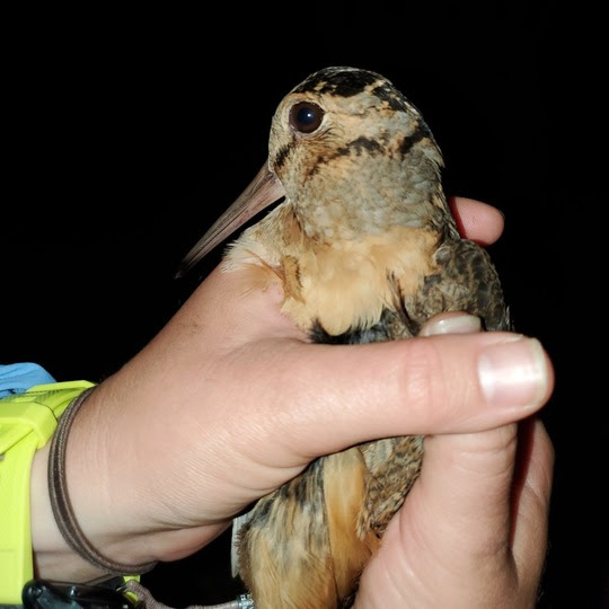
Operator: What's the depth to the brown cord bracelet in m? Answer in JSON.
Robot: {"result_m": 0.246}
